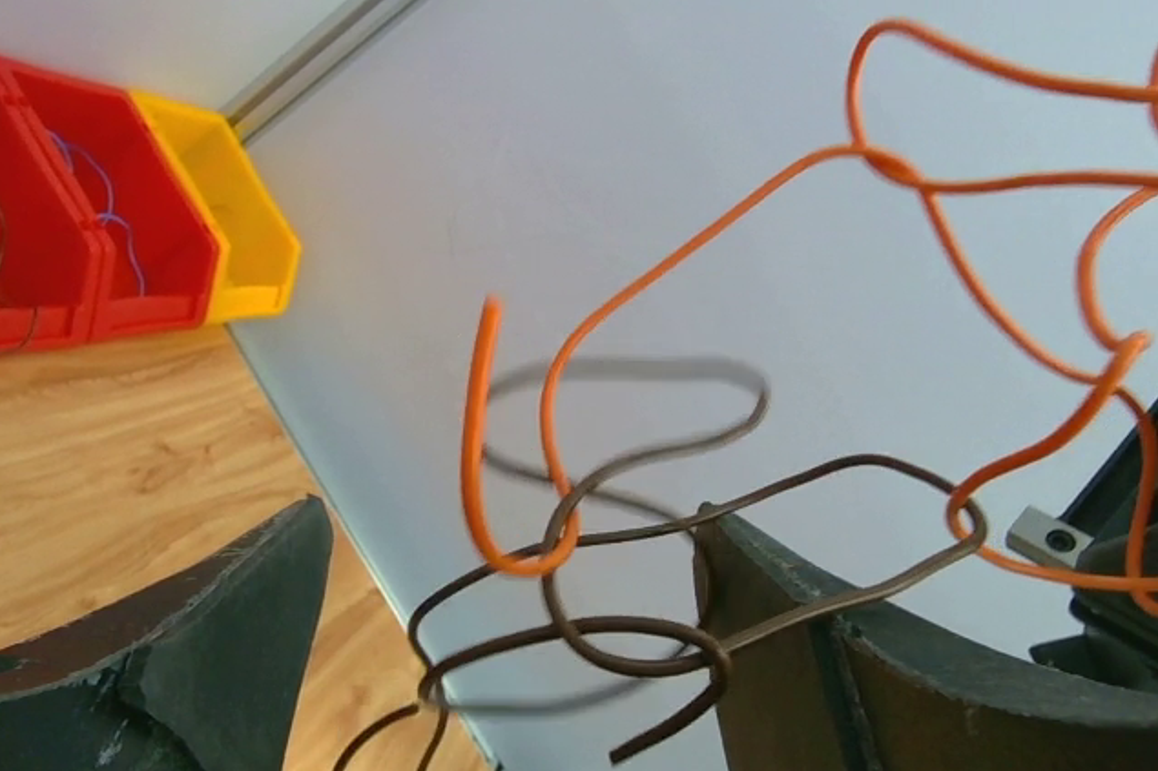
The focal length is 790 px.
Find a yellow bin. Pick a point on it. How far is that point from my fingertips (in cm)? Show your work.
Where the fingertips would meet: at (508, 521), depth ≈ 14.9 cm
Yellow bin: at (203, 148), depth ≈ 70.3 cm
Forward = object depth - fingertip depth = 70.3 - 14.9 = 55.4 cm
Right of the fingertips ≈ -27.9 cm
Down from the fingertips ≈ -26.9 cm
Straight-line distance = √(forward² + right² + down²) = √(55.4² + (-27.9)² + (-26.9)²) = 67.6 cm
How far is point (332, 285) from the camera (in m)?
0.745
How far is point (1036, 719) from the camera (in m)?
0.054
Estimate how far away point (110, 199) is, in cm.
59.5
